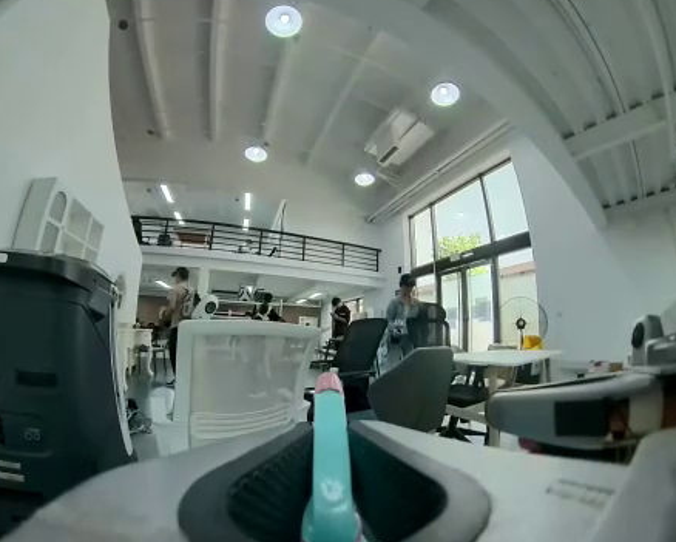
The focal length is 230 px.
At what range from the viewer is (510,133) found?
338.0 cm

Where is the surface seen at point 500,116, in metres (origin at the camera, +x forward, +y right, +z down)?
(3.285, 2.771, -2.704)

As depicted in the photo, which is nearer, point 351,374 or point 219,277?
point 351,374

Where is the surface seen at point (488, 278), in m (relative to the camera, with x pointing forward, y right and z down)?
(4.039, 2.834, 0.080)

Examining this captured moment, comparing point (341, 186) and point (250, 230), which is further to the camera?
point (341, 186)

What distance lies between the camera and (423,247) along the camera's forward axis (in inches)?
220.36

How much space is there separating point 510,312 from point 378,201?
4.314 metres

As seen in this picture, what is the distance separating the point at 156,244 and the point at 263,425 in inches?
218.89

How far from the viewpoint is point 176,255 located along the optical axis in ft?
14.587

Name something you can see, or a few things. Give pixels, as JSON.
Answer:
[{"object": "spray bottle", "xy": [331, 541]}]

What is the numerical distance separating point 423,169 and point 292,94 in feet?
10.368

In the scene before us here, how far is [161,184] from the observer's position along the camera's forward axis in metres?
4.651

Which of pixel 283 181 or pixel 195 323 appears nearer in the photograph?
pixel 195 323

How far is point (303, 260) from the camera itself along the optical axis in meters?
5.625

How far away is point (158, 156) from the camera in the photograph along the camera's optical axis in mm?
4484

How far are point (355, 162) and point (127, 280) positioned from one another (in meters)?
5.570

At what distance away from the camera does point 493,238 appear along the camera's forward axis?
3986mm

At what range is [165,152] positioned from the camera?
4566 millimetres
